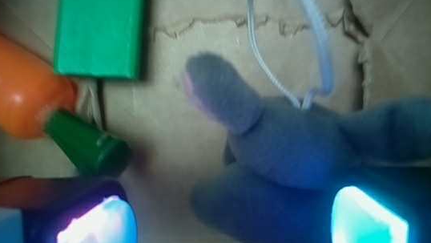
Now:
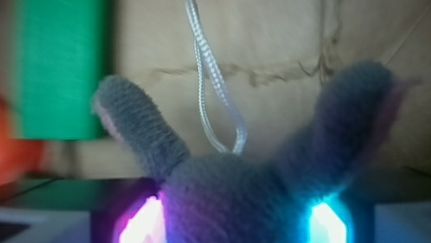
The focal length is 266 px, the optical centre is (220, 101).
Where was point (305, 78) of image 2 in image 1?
[329, 29]
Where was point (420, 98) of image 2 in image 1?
[426, 50]
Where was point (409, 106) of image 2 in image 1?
[417, 56]
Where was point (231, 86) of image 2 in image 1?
[261, 34]
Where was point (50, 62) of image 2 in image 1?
[97, 1]
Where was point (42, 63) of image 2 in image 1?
[89, 1]
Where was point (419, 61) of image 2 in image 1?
[424, 18]
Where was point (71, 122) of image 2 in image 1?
[116, 58]
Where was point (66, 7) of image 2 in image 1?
out of view
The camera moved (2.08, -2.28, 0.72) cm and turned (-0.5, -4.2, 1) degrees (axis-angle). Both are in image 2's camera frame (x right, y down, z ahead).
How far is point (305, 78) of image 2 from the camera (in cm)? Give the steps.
In image 1: (329, 29)
Lens distortion: small
With the camera's turn undone = (329, 29) rotated by (0.5, 4.2, -1) degrees = (351, 22)
Disparity in y = 22 - 78 = -56 px
Pixels from centre = 22 - 101 = -79 px
Depth = (focal length * move down - pixels from centre * move ahead) / disparity = (266 * (-2.28) - (-79) * 0.72) / (-56) = (-606.48 - (-56.88)) / (-56) = -549.6 / (-56) = 9.8 cm
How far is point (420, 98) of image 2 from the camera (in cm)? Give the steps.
In image 1: (426, 50)
Lens distortion: too large to triangulate
Depth by eye ~ 9.1 cm
